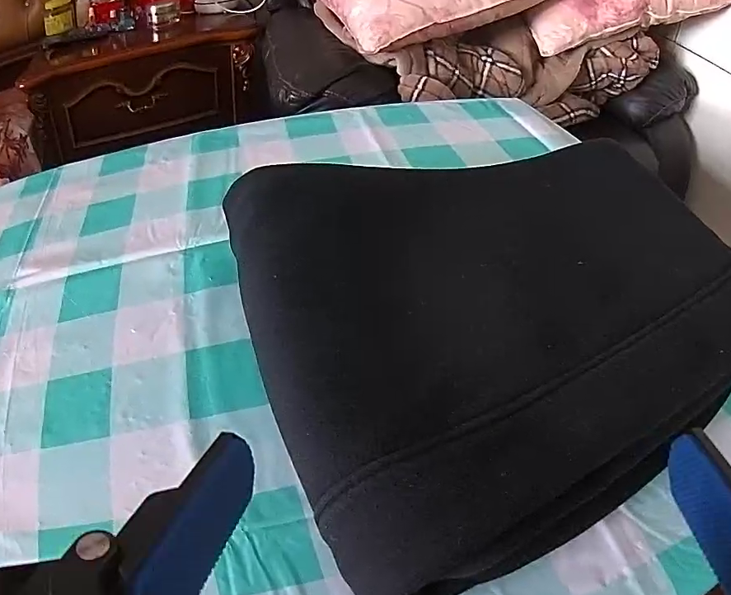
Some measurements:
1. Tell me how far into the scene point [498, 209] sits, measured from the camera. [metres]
0.34 m
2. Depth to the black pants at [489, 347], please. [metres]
0.26 m
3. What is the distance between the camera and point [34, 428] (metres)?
0.29 m
